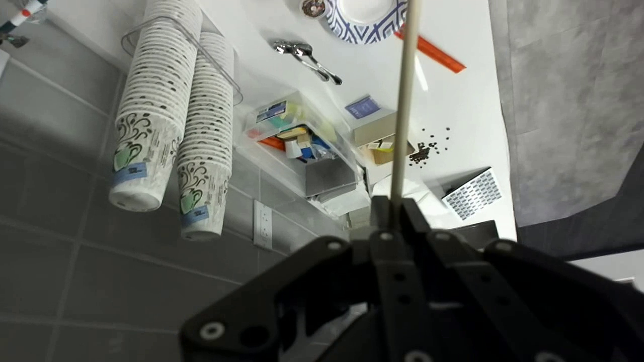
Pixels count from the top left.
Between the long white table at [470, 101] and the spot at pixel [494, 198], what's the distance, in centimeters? 62.5 cm.
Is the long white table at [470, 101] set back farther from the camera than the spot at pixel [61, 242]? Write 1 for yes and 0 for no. 1
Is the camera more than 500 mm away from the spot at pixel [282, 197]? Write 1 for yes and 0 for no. 1
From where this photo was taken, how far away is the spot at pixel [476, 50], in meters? 0.779 m.
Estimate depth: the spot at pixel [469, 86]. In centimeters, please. 88.0 cm.
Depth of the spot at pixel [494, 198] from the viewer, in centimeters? 141.8 cm.
